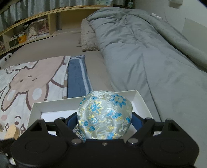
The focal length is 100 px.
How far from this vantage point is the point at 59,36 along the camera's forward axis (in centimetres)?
78.4

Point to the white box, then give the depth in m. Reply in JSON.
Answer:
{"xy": [142, 102], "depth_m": 0.252}

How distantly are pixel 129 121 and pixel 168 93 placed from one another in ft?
0.521

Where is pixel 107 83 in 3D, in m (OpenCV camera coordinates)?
(0.008, -0.025, 0.403)

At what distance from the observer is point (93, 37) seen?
23.47 inches

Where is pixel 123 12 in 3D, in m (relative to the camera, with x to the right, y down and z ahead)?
(0.138, -0.604, 0.564)

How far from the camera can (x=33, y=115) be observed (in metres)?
0.211

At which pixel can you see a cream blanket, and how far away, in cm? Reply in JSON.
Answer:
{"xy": [26, 84], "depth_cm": 33.6}

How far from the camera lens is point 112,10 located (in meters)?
0.527

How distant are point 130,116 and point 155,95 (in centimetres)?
15.4

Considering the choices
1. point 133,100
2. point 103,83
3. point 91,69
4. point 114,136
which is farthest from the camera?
point 91,69

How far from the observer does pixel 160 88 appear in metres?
0.227

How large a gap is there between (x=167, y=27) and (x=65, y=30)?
1.069m

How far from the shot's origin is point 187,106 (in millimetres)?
159

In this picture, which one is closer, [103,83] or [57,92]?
[57,92]

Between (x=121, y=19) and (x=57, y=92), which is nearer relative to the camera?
(x=57, y=92)

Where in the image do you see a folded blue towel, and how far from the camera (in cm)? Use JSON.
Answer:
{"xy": [77, 80], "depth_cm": 37.3}

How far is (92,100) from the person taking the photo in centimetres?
12.9

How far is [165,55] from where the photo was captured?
0.279 meters

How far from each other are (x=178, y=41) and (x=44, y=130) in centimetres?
58.1
